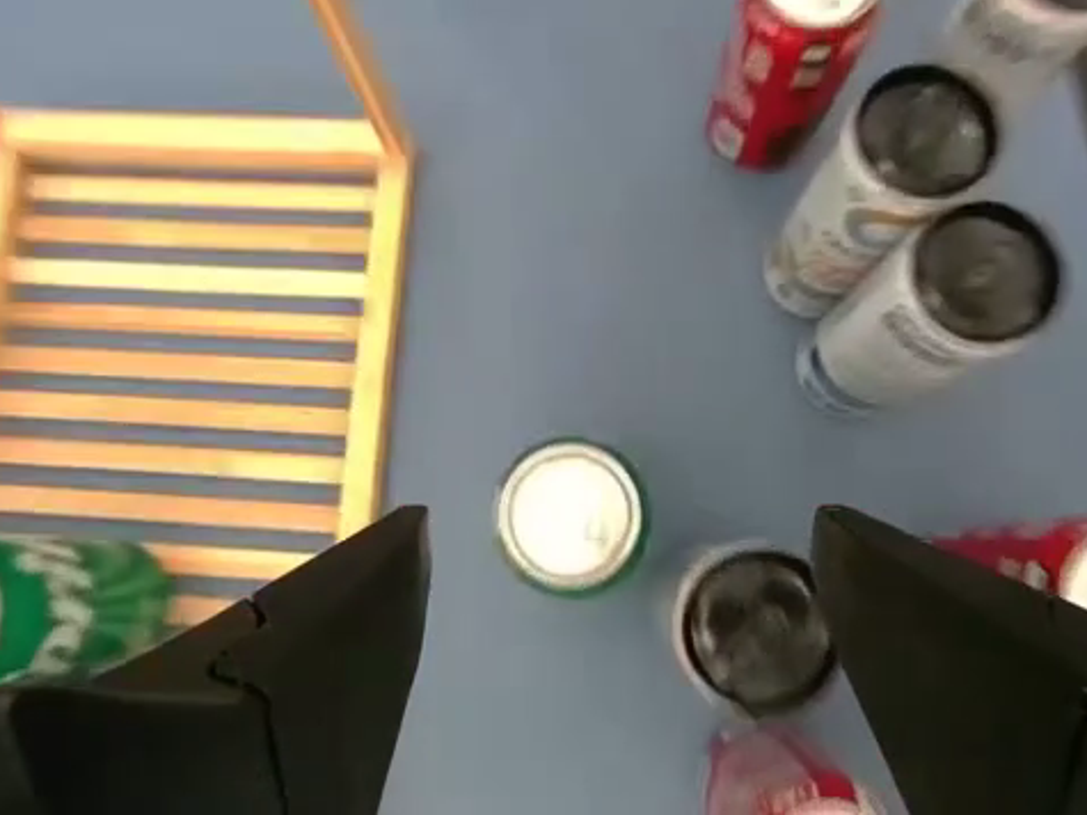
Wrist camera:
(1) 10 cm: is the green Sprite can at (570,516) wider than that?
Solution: No.
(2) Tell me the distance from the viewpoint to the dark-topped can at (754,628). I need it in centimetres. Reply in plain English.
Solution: Relative to the camera, the dark-topped can at (754,628) sits at a depth of 25.0 cm.
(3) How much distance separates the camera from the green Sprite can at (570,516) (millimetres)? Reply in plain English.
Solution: Looking through the camera, the green Sprite can at (570,516) is about 290 mm away.
